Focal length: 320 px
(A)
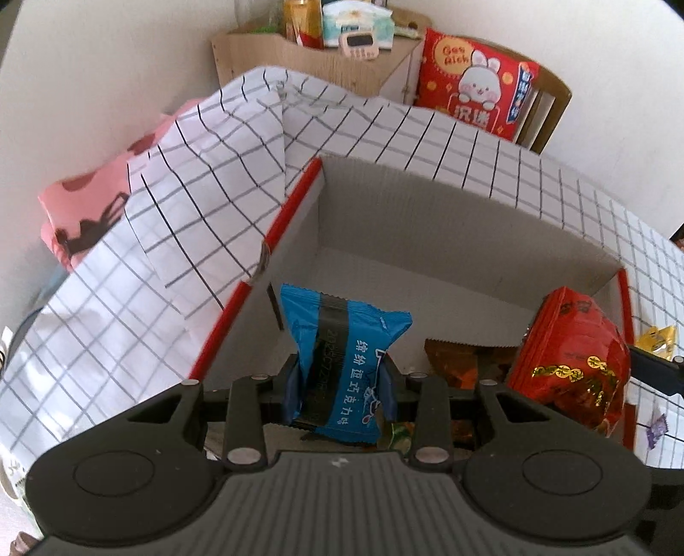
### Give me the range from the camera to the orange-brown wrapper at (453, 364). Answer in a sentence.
From the viewpoint of this photo, the orange-brown wrapper at (453, 364) is 227 millimeters away.

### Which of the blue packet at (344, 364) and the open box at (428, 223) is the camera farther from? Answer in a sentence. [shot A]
Between the blue packet at (344, 364) and the open box at (428, 223), the one lying at greater depth is the open box.

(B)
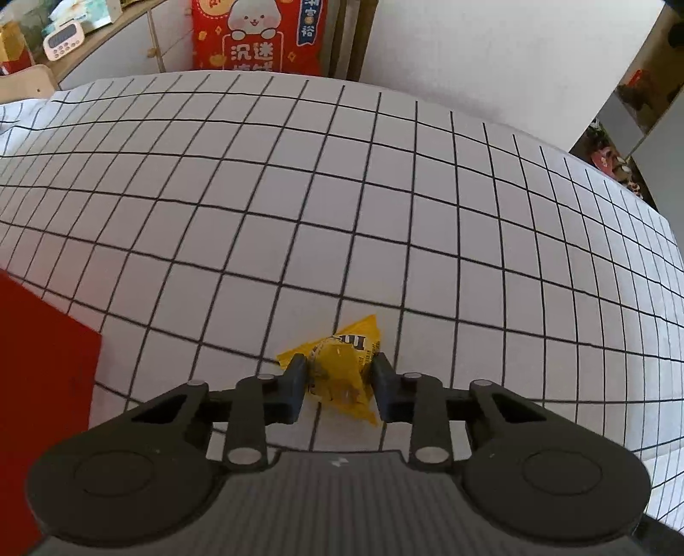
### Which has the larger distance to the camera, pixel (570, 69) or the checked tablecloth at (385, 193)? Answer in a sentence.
Of pixel (570, 69) and the checked tablecloth at (385, 193), the camera is farther from pixel (570, 69).

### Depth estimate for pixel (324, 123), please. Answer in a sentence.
In this image, the depth of pixel (324, 123) is roughly 255 millimeters.

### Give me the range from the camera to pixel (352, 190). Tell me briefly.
The camera is separated from pixel (352, 190) by 227 millimeters.

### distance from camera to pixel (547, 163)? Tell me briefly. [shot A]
Pixel (547, 163) has a depth from the camera of 413 millimeters.

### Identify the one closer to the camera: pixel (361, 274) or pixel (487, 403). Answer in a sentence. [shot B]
For pixel (361, 274) versus pixel (487, 403), closer to the camera is pixel (487, 403).

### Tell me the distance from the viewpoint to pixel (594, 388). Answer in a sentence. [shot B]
The estimated depth of pixel (594, 388) from the camera is 184 millimeters.

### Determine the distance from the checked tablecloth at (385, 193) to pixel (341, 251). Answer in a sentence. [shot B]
The distance from the checked tablecloth at (385, 193) to pixel (341, 251) is 61 millimeters.

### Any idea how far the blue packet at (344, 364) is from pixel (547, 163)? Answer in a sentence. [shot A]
The distance separating the blue packet at (344, 364) and pixel (547, 163) is roughly 497 millimeters.

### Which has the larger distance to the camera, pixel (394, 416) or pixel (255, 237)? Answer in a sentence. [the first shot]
Between pixel (394, 416) and pixel (255, 237), the object deeper in the scene is pixel (255, 237).

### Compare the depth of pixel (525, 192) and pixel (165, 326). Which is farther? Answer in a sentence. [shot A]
Of pixel (525, 192) and pixel (165, 326), the more remote from the camera is pixel (525, 192).

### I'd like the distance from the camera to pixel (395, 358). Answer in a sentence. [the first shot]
By my estimate, pixel (395, 358) is 261 millimeters from the camera.

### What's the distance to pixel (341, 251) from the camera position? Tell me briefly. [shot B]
The image puts pixel (341, 251) at a depth of 207 millimeters.

